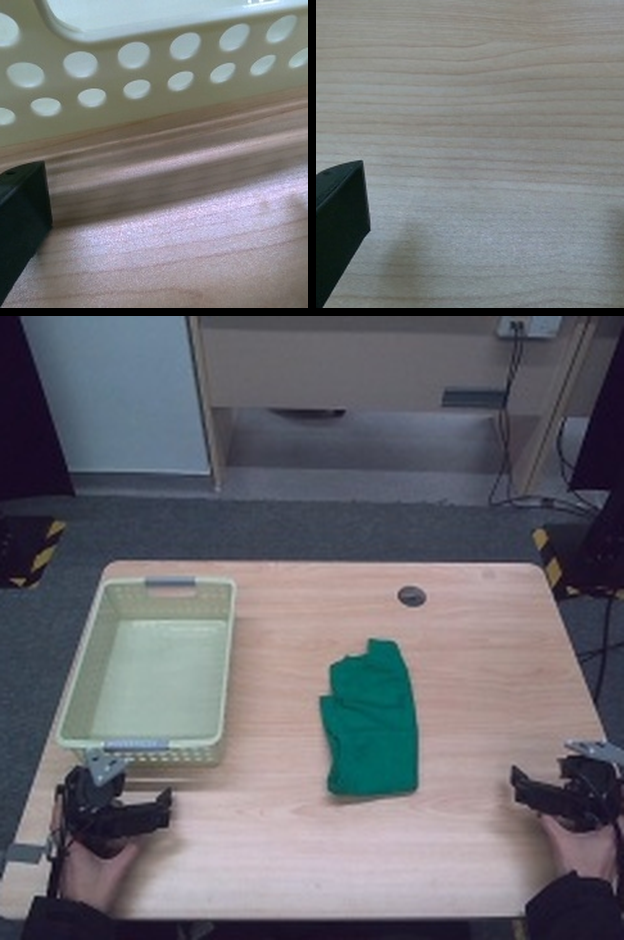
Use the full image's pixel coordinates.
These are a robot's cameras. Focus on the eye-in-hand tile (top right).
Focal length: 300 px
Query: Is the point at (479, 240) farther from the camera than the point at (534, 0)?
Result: No
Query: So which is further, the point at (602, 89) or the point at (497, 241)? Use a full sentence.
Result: Looking at the point at (602, 89) and the point at (497, 241), the one further back is the point at (602, 89).
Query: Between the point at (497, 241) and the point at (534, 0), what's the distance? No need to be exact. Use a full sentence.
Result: The straight-line distance between the point at (497, 241) and the point at (534, 0) is 14 cm.
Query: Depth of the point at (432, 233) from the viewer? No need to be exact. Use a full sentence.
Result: The z-distance from the camera to the point at (432, 233) is 11 cm.
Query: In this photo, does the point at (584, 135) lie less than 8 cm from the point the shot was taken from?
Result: No
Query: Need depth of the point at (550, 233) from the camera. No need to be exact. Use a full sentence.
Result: Along the camera's viewing axis, the point at (550, 233) is 11 cm out.
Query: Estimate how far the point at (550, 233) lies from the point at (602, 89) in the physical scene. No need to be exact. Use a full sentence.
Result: A string stretched from the point at (602, 89) to the point at (550, 233) would measure 7 cm.
